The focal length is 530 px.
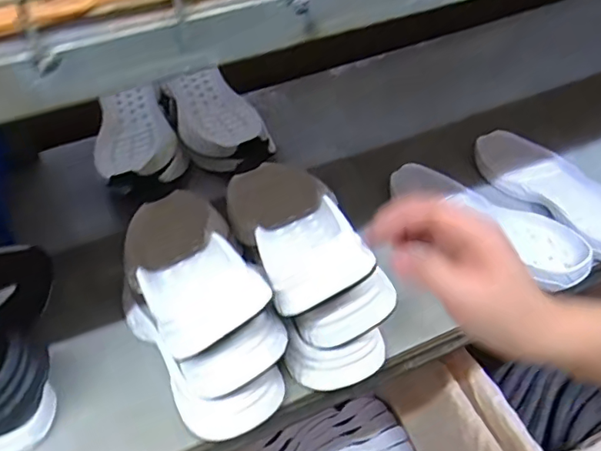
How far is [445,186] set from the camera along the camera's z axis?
0.72m

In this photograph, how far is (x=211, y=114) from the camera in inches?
33.01

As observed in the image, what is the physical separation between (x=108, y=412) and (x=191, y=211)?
0.22 metres

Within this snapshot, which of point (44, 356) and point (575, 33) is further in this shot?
point (575, 33)

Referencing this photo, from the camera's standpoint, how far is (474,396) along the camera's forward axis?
940mm

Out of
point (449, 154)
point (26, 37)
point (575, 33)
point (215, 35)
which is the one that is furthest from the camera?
point (575, 33)

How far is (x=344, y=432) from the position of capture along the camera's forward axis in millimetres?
1217

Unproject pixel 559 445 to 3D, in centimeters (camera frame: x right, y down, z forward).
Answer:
(53.5, 45.6, 109.5)

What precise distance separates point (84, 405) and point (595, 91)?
41.61 inches

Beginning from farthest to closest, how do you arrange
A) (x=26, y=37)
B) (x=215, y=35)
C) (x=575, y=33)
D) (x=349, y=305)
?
(x=575, y=33) → (x=349, y=305) → (x=215, y=35) → (x=26, y=37)

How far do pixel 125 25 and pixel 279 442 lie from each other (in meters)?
1.08

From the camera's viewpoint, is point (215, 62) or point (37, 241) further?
point (37, 241)

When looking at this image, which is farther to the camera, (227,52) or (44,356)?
(44,356)

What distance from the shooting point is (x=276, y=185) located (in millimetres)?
640

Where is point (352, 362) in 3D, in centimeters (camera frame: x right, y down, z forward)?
(5.0, 13.3, 51.3)

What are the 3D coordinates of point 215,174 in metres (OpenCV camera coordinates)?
(-0.127, -0.076, 0.793)

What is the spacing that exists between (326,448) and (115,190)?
74.6cm

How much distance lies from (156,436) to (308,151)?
62.7 cm

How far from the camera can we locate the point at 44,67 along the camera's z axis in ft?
0.82

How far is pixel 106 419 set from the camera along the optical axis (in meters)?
0.52

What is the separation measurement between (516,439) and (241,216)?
0.65 meters

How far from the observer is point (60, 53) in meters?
0.25

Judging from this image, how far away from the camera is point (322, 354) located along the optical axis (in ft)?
1.64
